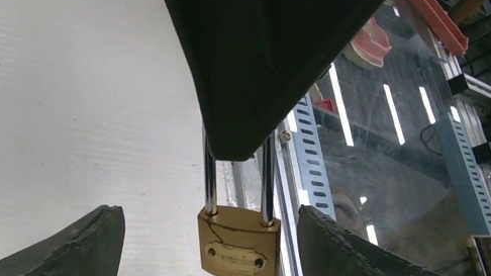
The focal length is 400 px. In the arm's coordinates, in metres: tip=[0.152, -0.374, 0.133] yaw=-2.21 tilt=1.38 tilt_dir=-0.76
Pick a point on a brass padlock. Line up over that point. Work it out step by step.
Brass padlock: pixel (238, 238)
Going straight down, the gripper lands at: (208, 214)
Gap right in the image ≈ 0.005 m
Gap up in the image ≈ -0.011 m
Image right, in the arm's axes = (cos(yaw), sin(yaw)) = (cos(-2.21), sin(-2.21)) = (-0.597, -0.803)
Image up, in the arm's axes = (-sin(yaw), cos(yaw)) = (0.803, -0.597)
Move = gap right × image right + gap up × image up = 0.005 × (-0.597, -0.803) + (-0.011) × (0.803, -0.597) = (-0.012, 0.003) m
Goal = tip + move = (0.152, -0.374) + (-0.012, 0.003) = (0.140, -0.371) m
Length of the move = √((-0.012)² + 0.003²) = 0.012 m
Lined up to begin with (within 0.02 m)? 0.012 < 0.02, so yes
